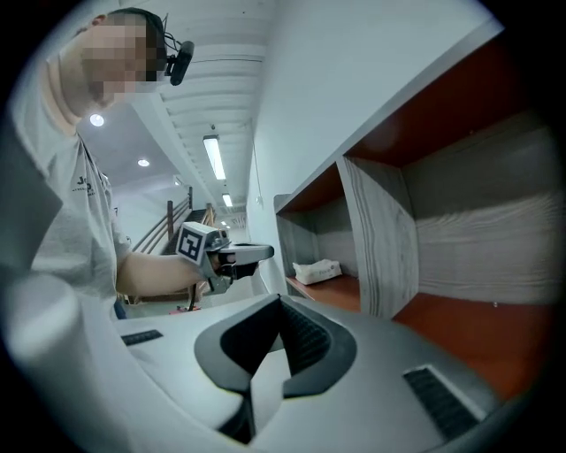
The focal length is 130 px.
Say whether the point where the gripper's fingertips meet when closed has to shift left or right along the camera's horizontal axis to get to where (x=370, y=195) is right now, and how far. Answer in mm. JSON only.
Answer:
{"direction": "right", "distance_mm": 103}

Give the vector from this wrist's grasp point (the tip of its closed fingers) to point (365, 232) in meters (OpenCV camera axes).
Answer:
(0.089, -0.046, 0.014)

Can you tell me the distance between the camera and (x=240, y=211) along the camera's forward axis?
4892 mm

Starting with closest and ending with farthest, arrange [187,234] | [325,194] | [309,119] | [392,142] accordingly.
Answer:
1. [392,142]
2. [187,234]
3. [325,194]
4. [309,119]

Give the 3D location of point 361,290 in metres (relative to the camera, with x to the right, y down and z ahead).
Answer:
(0.083, 0.069, 0.121)

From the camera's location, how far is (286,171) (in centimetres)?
66.7

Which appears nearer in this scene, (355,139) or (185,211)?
(355,139)

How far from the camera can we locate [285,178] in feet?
2.257

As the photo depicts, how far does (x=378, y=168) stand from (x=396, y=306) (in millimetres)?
179

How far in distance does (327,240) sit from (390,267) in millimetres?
257

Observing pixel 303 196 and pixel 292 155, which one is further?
pixel 292 155

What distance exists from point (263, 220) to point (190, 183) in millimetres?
2298

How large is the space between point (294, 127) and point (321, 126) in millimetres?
219

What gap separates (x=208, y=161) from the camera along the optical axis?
7.540 ft

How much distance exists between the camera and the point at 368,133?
0.297 feet

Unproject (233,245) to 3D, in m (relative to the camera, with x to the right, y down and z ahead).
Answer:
(-0.104, 0.043, 0.272)

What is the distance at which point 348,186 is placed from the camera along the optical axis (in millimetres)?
127

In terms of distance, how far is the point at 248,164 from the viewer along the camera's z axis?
7.324ft

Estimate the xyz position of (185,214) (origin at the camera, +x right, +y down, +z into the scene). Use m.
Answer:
(-3.354, -0.375, 3.987)

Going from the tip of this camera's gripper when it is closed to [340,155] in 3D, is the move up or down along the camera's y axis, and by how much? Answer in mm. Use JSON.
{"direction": "up", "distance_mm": 129}

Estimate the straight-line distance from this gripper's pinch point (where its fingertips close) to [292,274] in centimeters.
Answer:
32.2

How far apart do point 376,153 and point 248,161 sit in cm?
255.3

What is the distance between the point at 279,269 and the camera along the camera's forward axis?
1.023m

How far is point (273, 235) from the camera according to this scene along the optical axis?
1.098 m

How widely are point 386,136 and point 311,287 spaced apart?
0.299 m

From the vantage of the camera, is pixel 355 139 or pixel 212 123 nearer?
pixel 355 139

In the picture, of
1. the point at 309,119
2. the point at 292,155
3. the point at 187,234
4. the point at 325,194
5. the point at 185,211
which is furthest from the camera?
the point at 185,211
